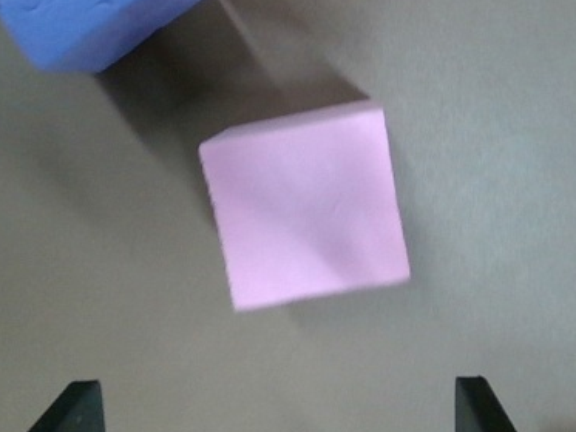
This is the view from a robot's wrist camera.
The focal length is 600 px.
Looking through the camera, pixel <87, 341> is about 28.6 centimeters away.
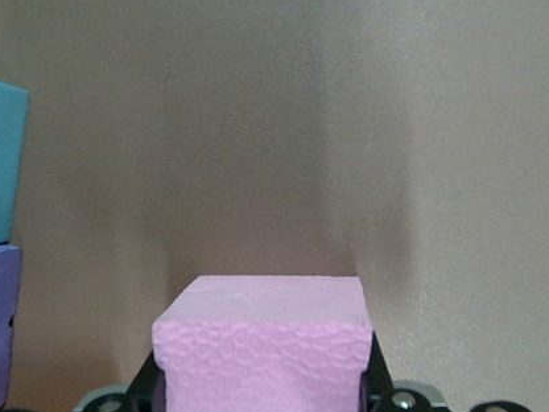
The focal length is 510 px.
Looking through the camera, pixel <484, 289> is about 19.0 centimeters away.
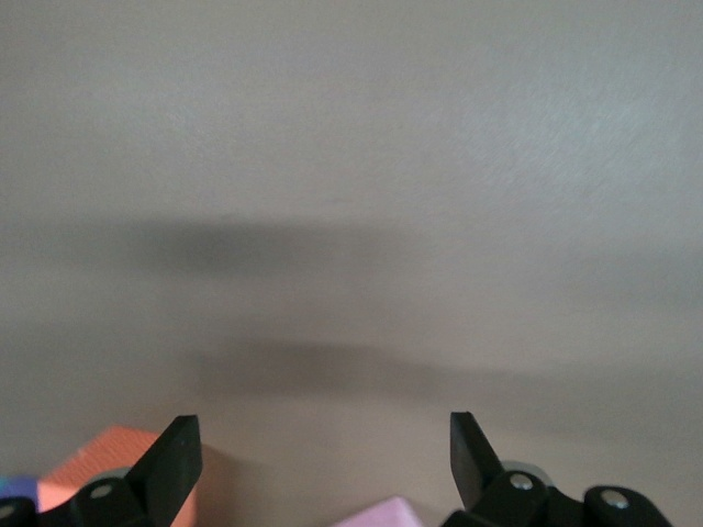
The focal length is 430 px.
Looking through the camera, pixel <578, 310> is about 23.5 centimeters away.
